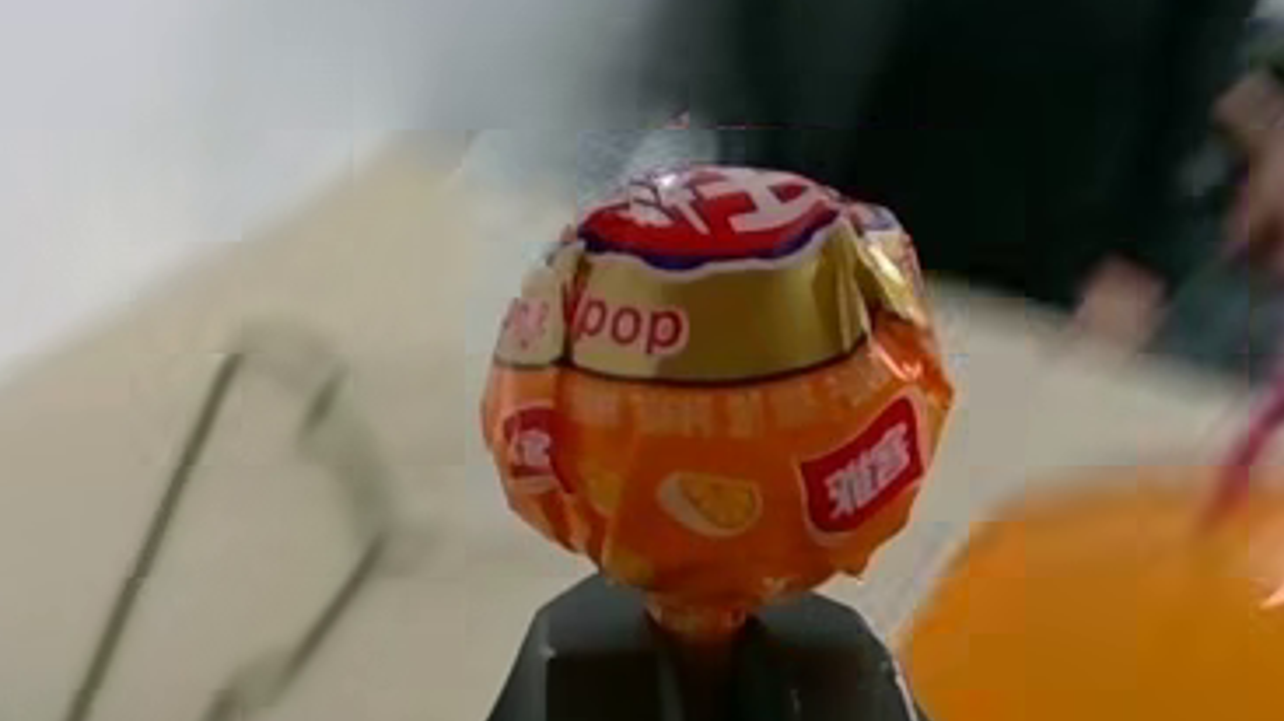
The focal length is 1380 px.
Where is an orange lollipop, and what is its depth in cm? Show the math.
Pixel: (715, 404)
Edges: (595, 564), (860, 203)
Size in pixels = √((860 − 595)² + (564 − 203)²) = 448 px
Actual size ≈ 2.6 cm
Depth = focal length × actual size / size in pixels = 1380 × 2.6 / 448 = 8.0 cm
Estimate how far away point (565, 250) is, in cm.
8.1
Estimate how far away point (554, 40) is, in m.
0.850
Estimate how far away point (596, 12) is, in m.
0.872
